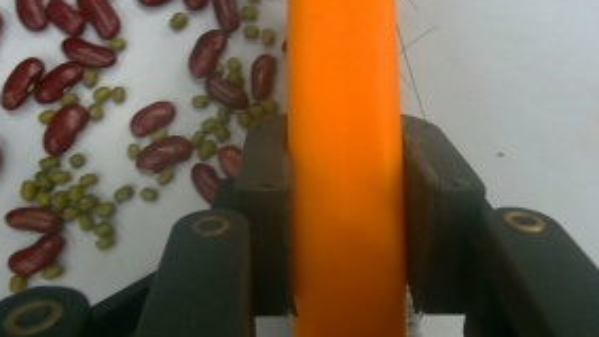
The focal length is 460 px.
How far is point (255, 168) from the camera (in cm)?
7.8
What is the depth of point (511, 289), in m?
0.061
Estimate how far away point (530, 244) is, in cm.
6.6
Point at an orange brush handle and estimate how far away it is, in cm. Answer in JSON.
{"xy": [341, 32], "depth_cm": 7.6}
